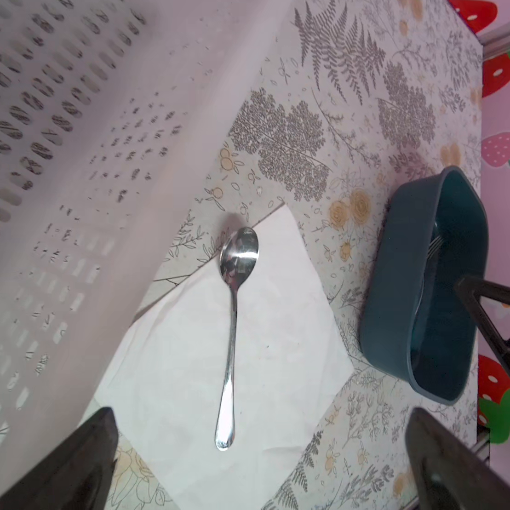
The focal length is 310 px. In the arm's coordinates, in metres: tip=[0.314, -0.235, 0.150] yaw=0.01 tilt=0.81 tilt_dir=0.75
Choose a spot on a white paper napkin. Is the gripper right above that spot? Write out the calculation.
White paper napkin: pixel (161, 386)
Going straight down, the gripper lands at: (132, 340)
Offset right in the image: about 0.020 m
Offset up in the image: about -0.033 m
Image right, in the arm's axes = (cos(yaw), sin(yaw)) = (cos(0.01), sin(0.01)) = (1.000, 0.010)
Image up, in the arm's axes = (-sin(yaw), cos(yaw)) = (-0.010, 1.000)
Move = offset right * image right + offset up * image up = 0.020 * (1.000, 0.010) + (-0.033) * (-0.010, 1.000) = (0.020, -0.033) m
Target = tip + move = (0.314, -0.235) + (0.020, -0.033) = (0.334, -0.268) m
Length of the move = sqrt(0.020^2 + (-0.033)^2) = 0.039 m
Lined up (within 0.02 m)? 0.039 >= 0.02, so no
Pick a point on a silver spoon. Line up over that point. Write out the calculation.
Silver spoon: pixel (240, 248)
Going straight down, the gripper lands at: (132, 340)
Offset right in the image: about 0.073 m
Offset up in the image: about 0.056 m
Image right, in the arm's axes = (cos(yaw), sin(yaw)) = (cos(0.01), sin(0.01)) = (1.000, 0.010)
Image up, in the arm's axes = (-sin(yaw), cos(yaw)) = (-0.010, 1.000)
Move = offset right * image right + offset up * image up = 0.073 * (1.000, 0.010) + 0.056 * (-0.010, 1.000) = (0.072, 0.057) m
Target = tip + move = (0.314, -0.235) + (0.072, 0.057) = (0.386, -0.178) m
Length of the move = sqrt(0.072^2 + 0.057^2) = 0.092 m
Lined up before moving (within 0.02 m)? 0.092 >= 0.02, so no
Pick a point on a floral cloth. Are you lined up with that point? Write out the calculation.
Floral cloth: pixel (360, 112)
Going straight down, the gripper lands at: (132, 340)
Offset right in the image: about 0.245 m
Offset up in the image: about 0.208 m
Image right, in the arm's axes = (cos(yaw), sin(yaw)) = (cos(0.01), sin(0.01)) = (1.000, 0.010)
Image up, in the arm's axes = (-sin(yaw), cos(yaw)) = (-0.010, 1.000)
Move = offset right * image right + offset up * image up = 0.245 * (1.000, 0.010) + 0.208 * (-0.010, 1.000) = (0.243, 0.210) m
Target = tip + move = (0.314, -0.235) + (0.243, 0.210) = (0.557, -0.025) m
Length of the move = sqrt(0.243^2 + 0.210^2) = 0.321 m
Lined up (within 0.02 m)? 0.321 >= 0.02, so no
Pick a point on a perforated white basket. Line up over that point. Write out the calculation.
Perforated white basket: pixel (41, 87)
Going straight down, the gripper lands at: (132, 340)
Offset right in the image: about -0.052 m
Offset up in the image: about 0.141 m
Image right, in the arm's axes = (cos(yaw), sin(yaw)) = (cos(0.01), sin(0.01)) = (1.000, 0.010)
Image up, in the arm's axes = (-sin(yaw), cos(yaw)) = (-0.010, 1.000)
Move = offset right * image right + offset up * image up = -0.052 * (1.000, 0.010) + 0.141 * (-0.010, 1.000) = (-0.053, 0.140) m
Target = tip + move = (0.314, -0.235) + (-0.053, 0.140) = (0.261, -0.095) m
Length of the move = sqrt((-0.053)^2 + 0.140^2) = 0.150 m
Lined up before moving (within 0.02 m)? 0.150 >= 0.02, so no
